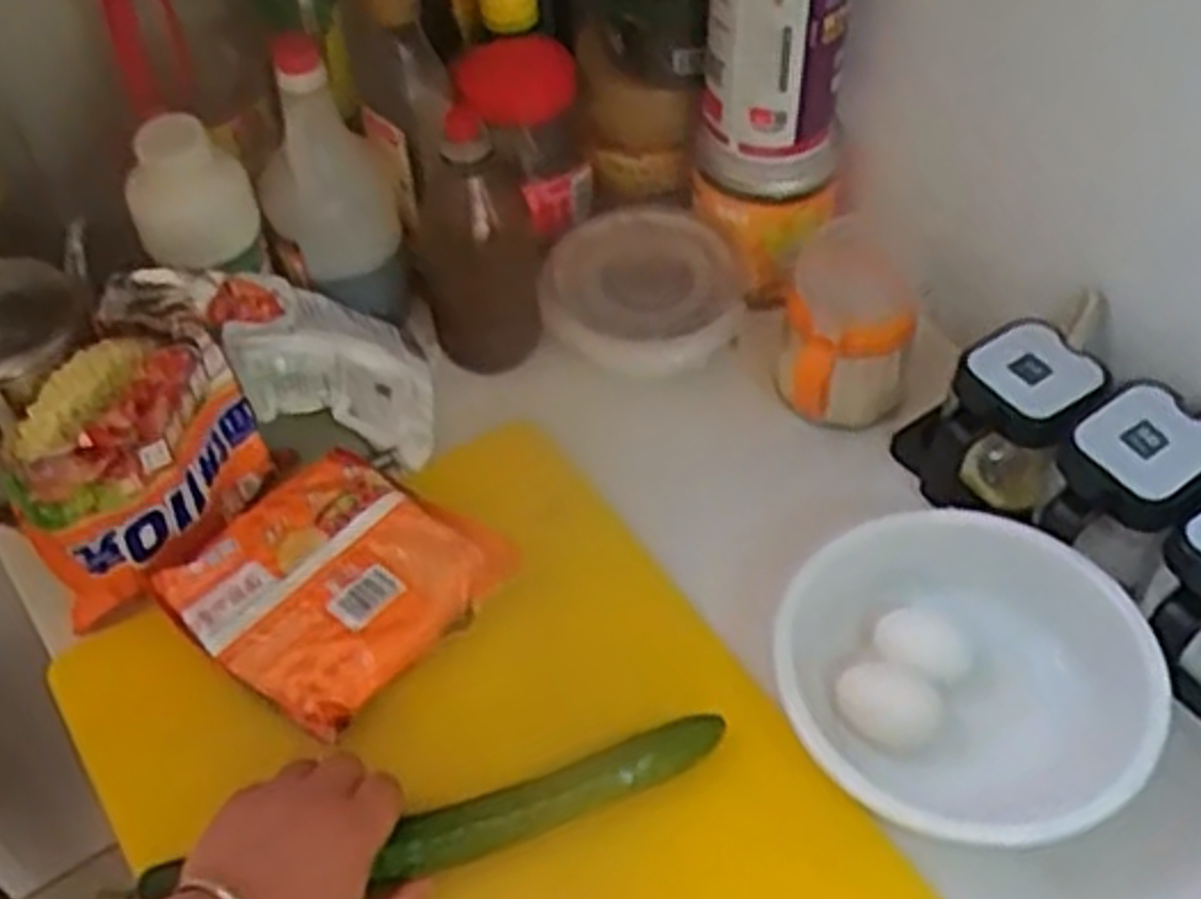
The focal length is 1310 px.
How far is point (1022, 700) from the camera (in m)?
0.659
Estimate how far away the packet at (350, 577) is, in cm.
75.4
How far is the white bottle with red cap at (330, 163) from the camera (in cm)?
85.0
